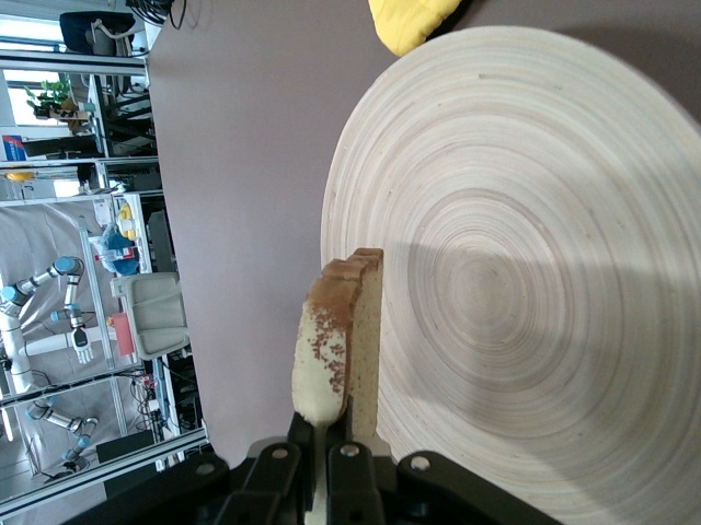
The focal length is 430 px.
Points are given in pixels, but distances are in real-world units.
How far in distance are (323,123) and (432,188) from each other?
0.629 ft

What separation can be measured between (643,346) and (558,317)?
0.047 m

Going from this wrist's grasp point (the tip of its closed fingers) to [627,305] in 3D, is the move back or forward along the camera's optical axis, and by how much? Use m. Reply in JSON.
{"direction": "forward", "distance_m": 0.025}

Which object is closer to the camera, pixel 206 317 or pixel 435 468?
pixel 435 468

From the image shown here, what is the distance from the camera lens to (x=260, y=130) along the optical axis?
578mm

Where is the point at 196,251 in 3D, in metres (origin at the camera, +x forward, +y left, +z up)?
(1.044, 0.386, 0.033)

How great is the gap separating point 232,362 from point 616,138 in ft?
2.855

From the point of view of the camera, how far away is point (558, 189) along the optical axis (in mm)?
210

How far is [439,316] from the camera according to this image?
1.005ft

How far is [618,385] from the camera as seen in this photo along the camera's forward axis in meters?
0.199

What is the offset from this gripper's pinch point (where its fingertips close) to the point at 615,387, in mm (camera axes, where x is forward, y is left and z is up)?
(37, -136, 0)

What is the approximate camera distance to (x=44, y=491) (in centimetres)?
126.0

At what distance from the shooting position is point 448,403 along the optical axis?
1.001 feet

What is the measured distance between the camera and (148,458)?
140.0 cm

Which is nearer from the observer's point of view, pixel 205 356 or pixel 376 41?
pixel 376 41

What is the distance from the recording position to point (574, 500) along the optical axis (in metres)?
0.220

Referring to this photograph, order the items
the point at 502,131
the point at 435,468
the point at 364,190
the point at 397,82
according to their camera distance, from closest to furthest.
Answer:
the point at 435,468
the point at 502,131
the point at 397,82
the point at 364,190

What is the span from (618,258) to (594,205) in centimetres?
2.7

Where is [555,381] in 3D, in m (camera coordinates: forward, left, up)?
(0.233, -0.112, -0.065)

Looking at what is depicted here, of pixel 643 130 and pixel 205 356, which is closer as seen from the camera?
pixel 643 130

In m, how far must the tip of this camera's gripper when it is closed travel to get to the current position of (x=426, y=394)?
0.176

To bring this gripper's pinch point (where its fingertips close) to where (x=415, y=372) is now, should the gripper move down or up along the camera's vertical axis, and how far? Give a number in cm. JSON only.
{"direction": "down", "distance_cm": 2.5}

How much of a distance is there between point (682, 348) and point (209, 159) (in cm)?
80.5

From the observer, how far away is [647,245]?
6.84 inches

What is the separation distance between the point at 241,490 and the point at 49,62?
4.657 feet

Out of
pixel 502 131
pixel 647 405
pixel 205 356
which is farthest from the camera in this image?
pixel 205 356

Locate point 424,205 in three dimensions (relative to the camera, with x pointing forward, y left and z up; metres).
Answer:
(0.297, -0.050, 0.041)
